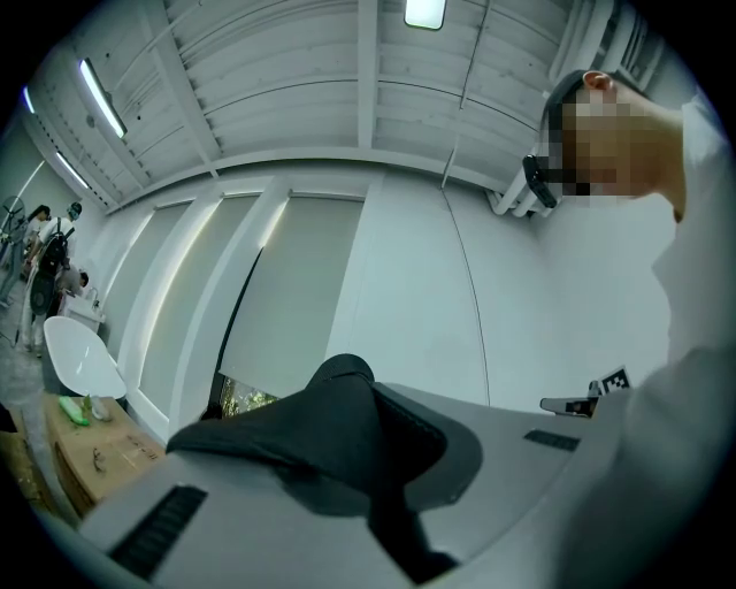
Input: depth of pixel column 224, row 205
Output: 1.426 m.
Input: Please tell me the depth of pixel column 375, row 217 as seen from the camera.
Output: 1.095 m.
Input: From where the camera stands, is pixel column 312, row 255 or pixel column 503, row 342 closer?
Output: Pixel column 503, row 342.
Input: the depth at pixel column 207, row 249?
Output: 1.197 m.
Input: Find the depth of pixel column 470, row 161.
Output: 1.113 m.
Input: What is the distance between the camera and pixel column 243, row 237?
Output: 1.024 m.
